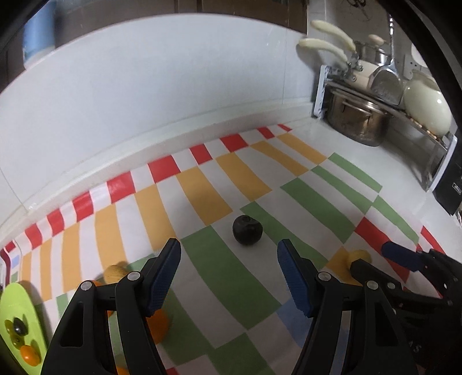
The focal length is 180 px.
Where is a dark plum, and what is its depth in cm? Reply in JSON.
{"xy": [247, 230], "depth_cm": 16.4}
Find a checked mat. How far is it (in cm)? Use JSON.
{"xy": [312, 202], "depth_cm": 21.5}
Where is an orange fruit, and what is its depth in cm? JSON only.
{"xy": [157, 324], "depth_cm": 9.9}
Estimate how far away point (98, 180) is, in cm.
22.0
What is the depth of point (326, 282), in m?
0.066
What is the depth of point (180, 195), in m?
0.231
